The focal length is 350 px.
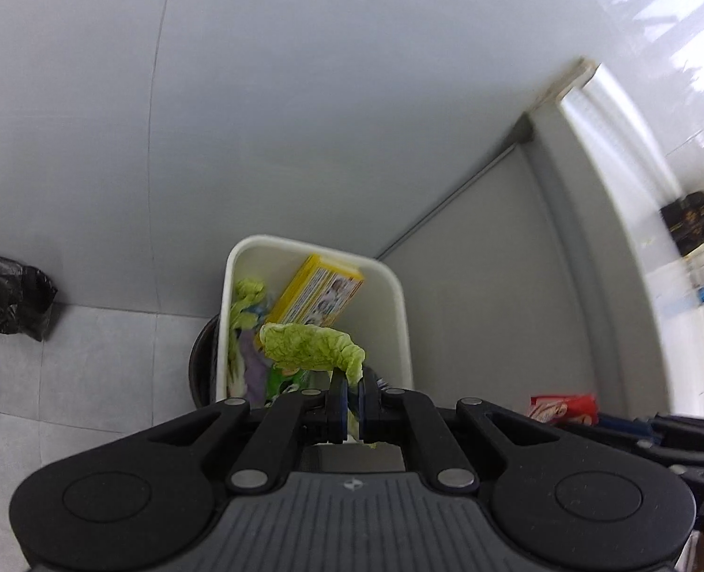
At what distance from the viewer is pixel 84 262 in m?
0.44

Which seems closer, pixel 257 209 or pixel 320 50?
pixel 320 50

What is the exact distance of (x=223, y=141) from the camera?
0.916 feet

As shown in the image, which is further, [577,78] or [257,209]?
[257,209]

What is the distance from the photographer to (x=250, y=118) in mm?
260

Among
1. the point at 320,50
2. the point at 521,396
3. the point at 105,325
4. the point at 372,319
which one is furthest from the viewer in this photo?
the point at 105,325

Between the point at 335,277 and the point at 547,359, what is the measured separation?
0.24 m

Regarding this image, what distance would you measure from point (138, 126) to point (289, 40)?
0.16 m

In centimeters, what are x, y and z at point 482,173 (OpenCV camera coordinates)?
(14.3, -12.4, 34.5)

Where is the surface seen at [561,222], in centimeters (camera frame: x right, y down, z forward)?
(17.7, -5.4, 24.7)

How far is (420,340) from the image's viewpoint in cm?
42.6

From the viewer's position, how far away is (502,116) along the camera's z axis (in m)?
0.27

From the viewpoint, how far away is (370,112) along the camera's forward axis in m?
0.27

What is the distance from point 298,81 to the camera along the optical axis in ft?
0.76

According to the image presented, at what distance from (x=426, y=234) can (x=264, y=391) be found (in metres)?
0.29

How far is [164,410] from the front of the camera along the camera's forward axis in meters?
0.63

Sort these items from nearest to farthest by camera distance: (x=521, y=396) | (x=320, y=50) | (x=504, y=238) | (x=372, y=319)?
(x=320, y=50), (x=521, y=396), (x=504, y=238), (x=372, y=319)

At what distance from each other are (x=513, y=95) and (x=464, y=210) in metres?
0.15

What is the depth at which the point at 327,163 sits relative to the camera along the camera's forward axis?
0.33 m

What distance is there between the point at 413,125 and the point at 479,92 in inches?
2.75

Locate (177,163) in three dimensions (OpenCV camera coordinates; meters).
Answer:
(-0.173, -0.121, 0.293)

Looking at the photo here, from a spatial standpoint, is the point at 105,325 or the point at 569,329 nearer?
the point at 569,329

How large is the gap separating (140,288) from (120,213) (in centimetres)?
25.3
